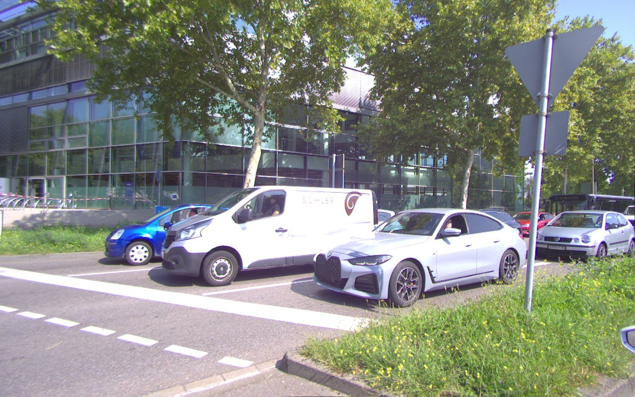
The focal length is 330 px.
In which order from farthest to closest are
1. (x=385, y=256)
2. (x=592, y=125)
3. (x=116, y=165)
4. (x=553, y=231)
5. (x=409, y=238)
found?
(x=116, y=165) → (x=592, y=125) → (x=553, y=231) → (x=409, y=238) → (x=385, y=256)

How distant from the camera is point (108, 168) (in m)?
23.8

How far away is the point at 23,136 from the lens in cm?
2796

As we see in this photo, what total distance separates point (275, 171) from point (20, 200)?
1768 cm

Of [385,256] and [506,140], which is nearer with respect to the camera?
[385,256]

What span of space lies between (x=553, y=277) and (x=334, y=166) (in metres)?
12.1

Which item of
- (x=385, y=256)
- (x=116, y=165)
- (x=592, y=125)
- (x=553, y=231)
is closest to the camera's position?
(x=385, y=256)

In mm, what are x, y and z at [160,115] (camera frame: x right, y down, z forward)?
(-6759, -3477, 13776)

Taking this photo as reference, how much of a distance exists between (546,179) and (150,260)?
37.5 metres

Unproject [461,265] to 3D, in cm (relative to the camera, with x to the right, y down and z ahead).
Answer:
(241, 105, 552)

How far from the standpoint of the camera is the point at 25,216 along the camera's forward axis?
58.9ft

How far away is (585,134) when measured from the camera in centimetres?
2577

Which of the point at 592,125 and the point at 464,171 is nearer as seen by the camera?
the point at 464,171

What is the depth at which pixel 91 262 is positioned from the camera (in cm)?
819

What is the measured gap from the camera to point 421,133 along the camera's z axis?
24.2m

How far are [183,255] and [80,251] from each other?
5873mm

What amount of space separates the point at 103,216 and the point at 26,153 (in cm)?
1534

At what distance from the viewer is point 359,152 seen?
35343mm

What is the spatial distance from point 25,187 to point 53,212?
13129 millimetres

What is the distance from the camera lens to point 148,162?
43.3 m

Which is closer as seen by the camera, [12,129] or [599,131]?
[599,131]

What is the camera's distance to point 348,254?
492 centimetres

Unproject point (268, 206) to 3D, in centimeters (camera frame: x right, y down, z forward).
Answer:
(-115, 12, 723)
